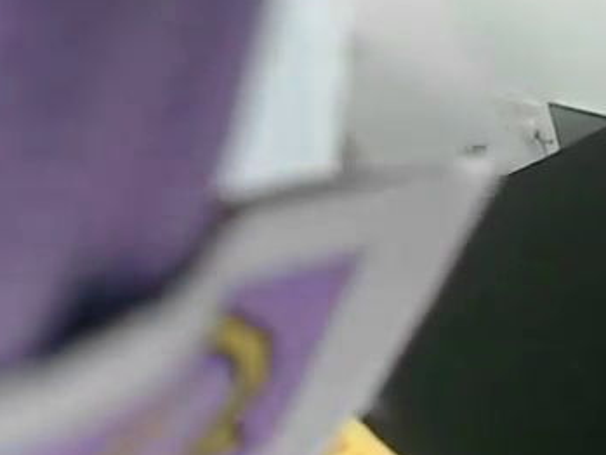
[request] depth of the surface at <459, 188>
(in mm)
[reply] Estimated at 68 millimetres.
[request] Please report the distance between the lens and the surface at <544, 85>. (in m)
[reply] It's 1.276 metres away.
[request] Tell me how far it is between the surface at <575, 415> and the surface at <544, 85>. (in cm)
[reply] About 104.4 centimetres apart.
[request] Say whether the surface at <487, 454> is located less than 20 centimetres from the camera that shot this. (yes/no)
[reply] No.
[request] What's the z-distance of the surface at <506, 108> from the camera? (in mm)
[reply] It's about 1388 millimetres away.
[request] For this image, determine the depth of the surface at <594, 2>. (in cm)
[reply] Maybe 109.8 centimetres.
